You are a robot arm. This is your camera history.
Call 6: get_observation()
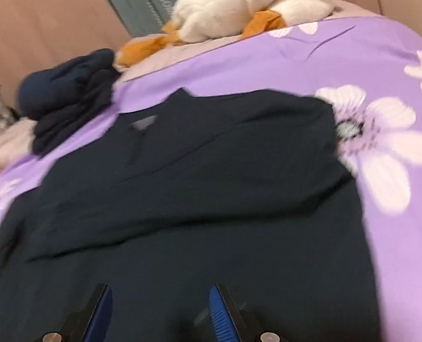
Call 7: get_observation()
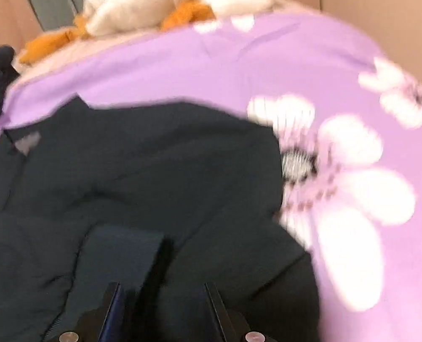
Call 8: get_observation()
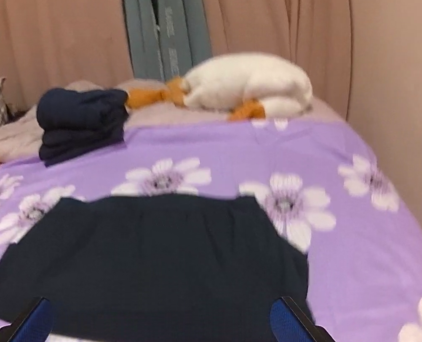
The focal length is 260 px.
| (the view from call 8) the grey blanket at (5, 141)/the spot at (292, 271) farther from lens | the grey blanket at (5, 141) |
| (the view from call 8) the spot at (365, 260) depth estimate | 15.6in |
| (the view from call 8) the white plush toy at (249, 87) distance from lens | 33.3in |
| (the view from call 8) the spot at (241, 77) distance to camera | 33.7in |
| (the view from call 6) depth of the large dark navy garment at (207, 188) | 8.9in |
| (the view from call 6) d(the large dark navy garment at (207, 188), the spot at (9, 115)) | 55.3in |
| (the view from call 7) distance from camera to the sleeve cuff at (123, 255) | 5.0in |
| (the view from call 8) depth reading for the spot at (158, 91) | 44.7in |
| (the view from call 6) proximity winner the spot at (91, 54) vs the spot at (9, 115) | the spot at (91, 54) |
